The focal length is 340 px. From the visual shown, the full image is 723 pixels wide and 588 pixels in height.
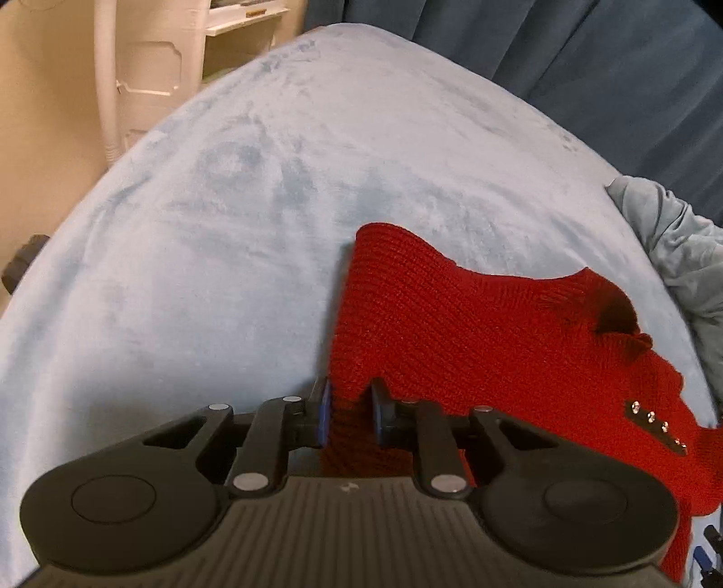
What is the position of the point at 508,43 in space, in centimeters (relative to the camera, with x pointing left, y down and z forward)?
(-44.4, -74.3, 66.1)

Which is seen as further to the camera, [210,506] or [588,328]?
[588,328]

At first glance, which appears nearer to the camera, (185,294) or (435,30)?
(185,294)

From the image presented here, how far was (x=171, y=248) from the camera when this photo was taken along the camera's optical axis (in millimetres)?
187

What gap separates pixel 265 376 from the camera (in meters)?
0.166

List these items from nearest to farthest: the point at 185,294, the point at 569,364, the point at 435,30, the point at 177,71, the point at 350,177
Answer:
the point at 185,294 < the point at 569,364 < the point at 350,177 < the point at 177,71 < the point at 435,30

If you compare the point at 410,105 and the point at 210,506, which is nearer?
the point at 210,506

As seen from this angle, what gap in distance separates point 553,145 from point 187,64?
0.816 m

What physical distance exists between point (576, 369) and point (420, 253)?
0.160m

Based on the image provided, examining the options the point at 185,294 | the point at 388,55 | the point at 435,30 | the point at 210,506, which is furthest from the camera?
the point at 435,30

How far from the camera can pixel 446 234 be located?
0.282m

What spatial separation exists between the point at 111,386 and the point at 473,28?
3.504ft

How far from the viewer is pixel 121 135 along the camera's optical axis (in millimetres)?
457

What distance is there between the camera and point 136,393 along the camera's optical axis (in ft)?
0.454

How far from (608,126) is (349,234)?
3.583 feet

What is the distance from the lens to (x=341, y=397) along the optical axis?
0.146m

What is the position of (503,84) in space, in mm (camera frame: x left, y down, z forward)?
(-458, -665, 781)

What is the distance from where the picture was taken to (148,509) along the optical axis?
0.046 meters

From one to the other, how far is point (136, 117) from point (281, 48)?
38.2 cm

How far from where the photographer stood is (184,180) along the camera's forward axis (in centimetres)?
22.0

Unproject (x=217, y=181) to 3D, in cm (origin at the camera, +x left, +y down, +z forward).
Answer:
(10.0, -9.3, 22.8)

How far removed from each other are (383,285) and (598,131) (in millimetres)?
1119

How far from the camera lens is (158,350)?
0.154 meters
